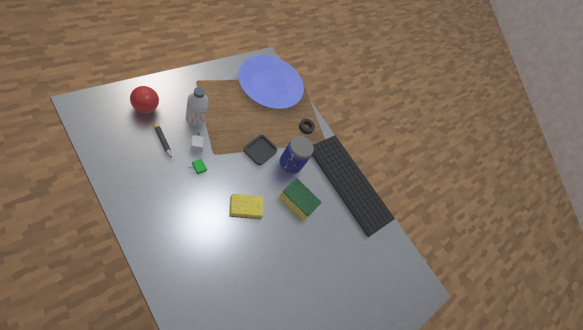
| the sponge located at (x=300, y=199) camera depth | 103.0 centimeters |
| range to the keyboard located at (x=352, y=185) | 114.5 centimeters |
| est. distance the keyboard located at (x=352, y=185) to the plug located at (x=199, y=166) | 50.3 centimeters |
| farther from camera (the spot at pixel (x=315, y=139) vs the jar located at (x=296, y=155)) | the spot at pixel (x=315, y=139) |
| the plug located at (x=199, y=166) vs the spot at pixel (x=306, y=69) closest | the plug located at (x=199, y=166) |
| the spot at pixel (x=17, y=49) distance from viewpoint | 177.7 centimeters |
| the sponge located at (x=300, y=199) distance from the jar located at (x=296, y=155) | 13.4 centimeters |
